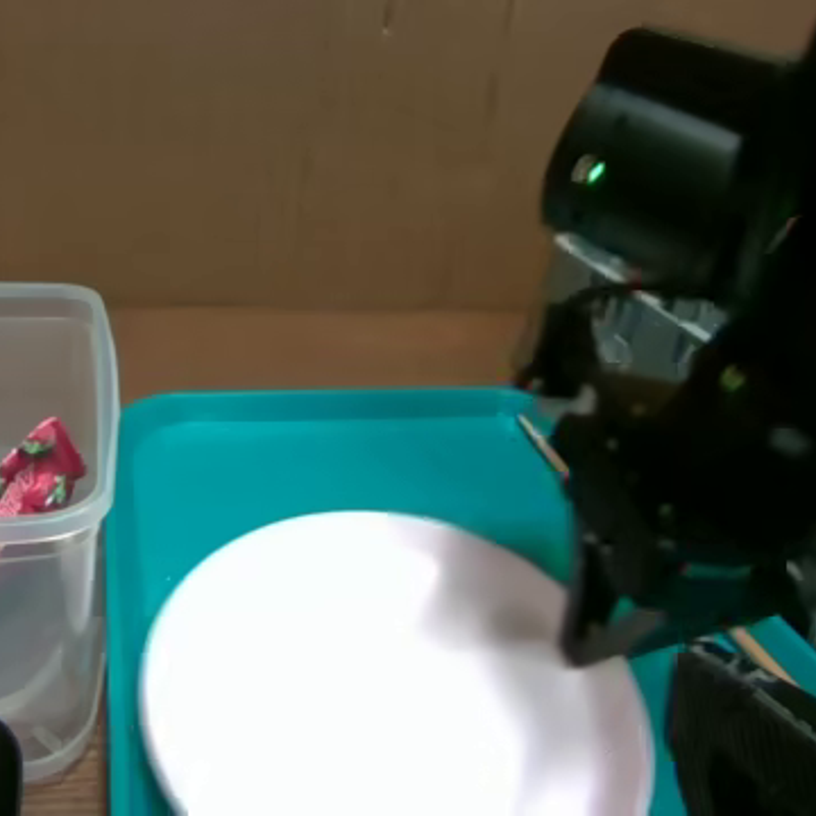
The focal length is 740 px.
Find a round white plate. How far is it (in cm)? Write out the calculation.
Location: (363, 690)
Edge pixels: (143, 664), (624, 664)
Size in the image = 624 - 143 = 481 px
Actual size ≈ 19.3 cm
Distance from the camera = focal length * actual size / size in the image = 740 * 19.3 / 481 = 29.7 cm
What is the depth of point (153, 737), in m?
0.25
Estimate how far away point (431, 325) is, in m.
0.64
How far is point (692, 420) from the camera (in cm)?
23.2
